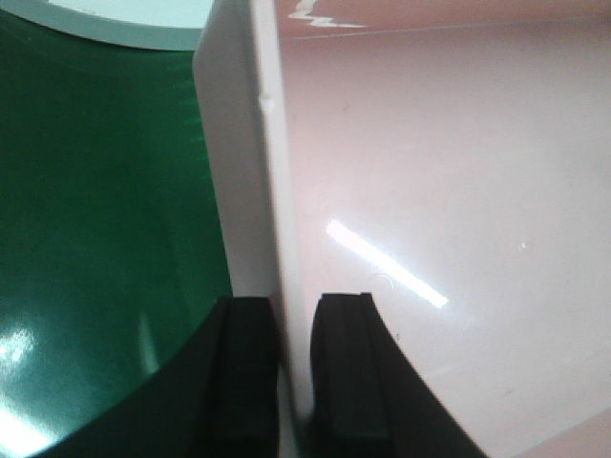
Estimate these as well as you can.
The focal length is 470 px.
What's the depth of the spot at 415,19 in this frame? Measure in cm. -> 22.8
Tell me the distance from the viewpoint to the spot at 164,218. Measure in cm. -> 33.6
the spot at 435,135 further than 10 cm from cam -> yes
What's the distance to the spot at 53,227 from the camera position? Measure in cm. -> 31.7
